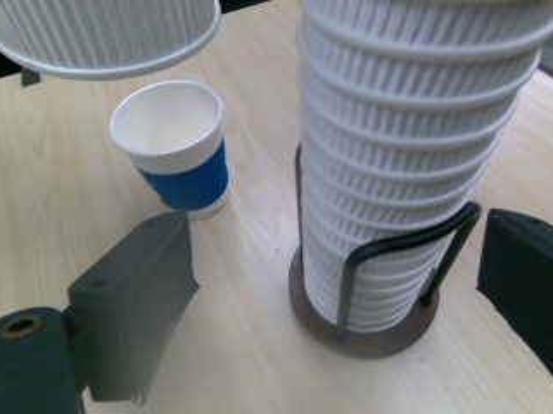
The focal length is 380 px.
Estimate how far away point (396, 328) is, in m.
0.247
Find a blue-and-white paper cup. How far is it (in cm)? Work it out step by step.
Pixel: (166, 133)
Endpoints: (142, 89), (226, 194)
Span in the image = √((226 − 142)² + (194 − 89)²) = 134 px
Physical span ≈ 10.3 cm
Depth = focal length × physical span ÷ span in the image = 380 × 10.3 ÷ 134 = 29.2 cm
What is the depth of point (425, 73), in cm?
9.9
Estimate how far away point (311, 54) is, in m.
0.119
